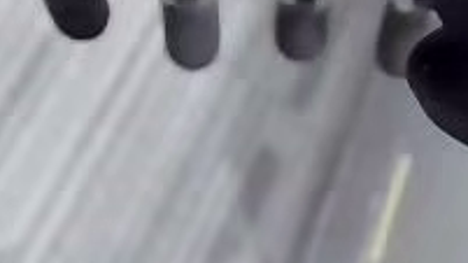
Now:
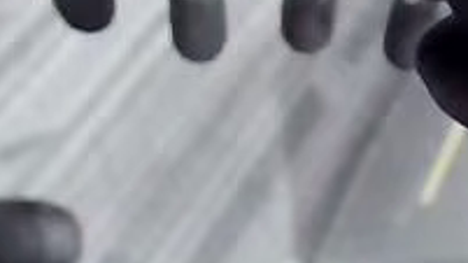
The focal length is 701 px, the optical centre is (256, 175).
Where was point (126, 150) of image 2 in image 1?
[86, 248]
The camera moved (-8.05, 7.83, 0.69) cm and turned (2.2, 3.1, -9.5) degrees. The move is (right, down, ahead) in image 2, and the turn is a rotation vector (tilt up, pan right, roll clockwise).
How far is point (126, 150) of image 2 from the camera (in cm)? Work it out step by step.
In image 1: (86, 248)
Lens distortion: small
Without the rotation = (86, 248) rotated by (-2.2, -3.1, 9.5) degrees = (32, 244)
Disparity in x = 32 − 126 = -94 px
Pixels from centre = 32 − 256 = -224 px
Depth = (focal length × move right − pixels from centre × move ahead) / disparity = (701 × (-8.05) − (-224) × 0.69) / (-94) = (-5643.05 − (-154.56)) / (-94) = -5488.49 / (-94) = 58.4 cm
